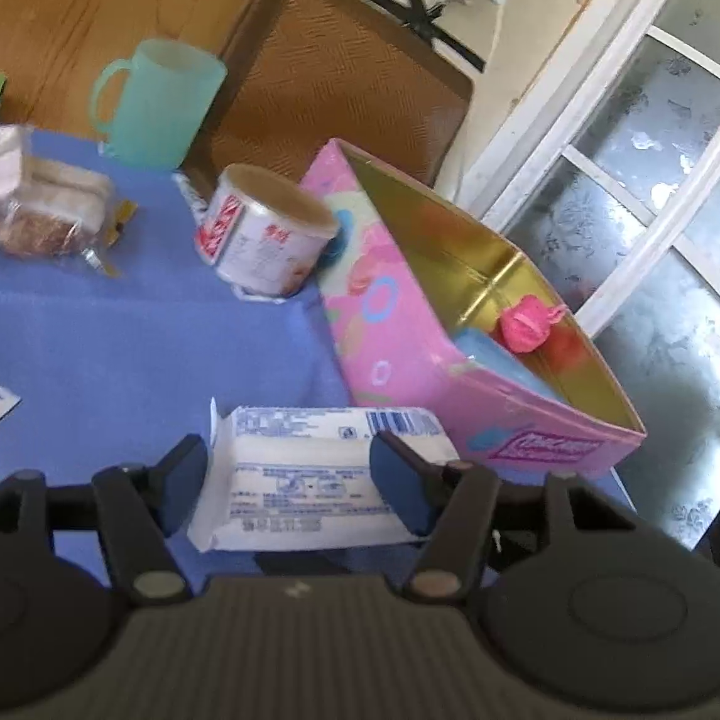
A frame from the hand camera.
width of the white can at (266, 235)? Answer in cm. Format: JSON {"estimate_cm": 7.8}
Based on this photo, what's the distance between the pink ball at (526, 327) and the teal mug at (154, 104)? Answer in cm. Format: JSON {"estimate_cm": 41.5}
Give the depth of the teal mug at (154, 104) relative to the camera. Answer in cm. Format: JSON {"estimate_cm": 32.8}
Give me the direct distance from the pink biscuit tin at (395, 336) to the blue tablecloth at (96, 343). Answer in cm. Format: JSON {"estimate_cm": 14.8}
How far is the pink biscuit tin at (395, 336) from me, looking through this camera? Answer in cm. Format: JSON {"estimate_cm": 24.0}
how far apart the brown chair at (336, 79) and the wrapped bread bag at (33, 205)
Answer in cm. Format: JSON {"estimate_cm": 36.6}
